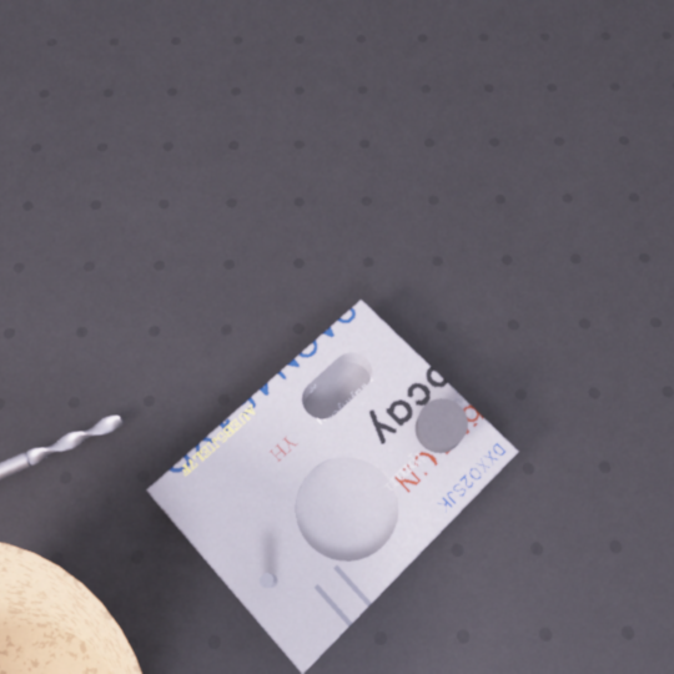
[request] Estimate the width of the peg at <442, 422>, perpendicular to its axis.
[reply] 1.7 cm.
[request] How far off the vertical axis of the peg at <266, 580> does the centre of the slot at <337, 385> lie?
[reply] 6.9 cm.
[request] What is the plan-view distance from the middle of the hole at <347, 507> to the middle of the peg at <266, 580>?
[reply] 3.4 cm.
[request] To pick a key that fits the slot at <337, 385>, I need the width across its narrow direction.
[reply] 1.5 cm.
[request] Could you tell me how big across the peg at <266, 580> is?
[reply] 0.4 cm.
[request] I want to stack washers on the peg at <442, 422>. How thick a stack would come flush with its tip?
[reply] 1.0 cm.
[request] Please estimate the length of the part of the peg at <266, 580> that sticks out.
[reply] 1.5 cm.
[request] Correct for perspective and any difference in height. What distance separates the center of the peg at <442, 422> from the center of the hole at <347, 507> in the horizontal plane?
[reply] 4.2 cm.
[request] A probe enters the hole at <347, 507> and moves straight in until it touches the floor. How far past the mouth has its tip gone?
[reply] 0.4 cm.
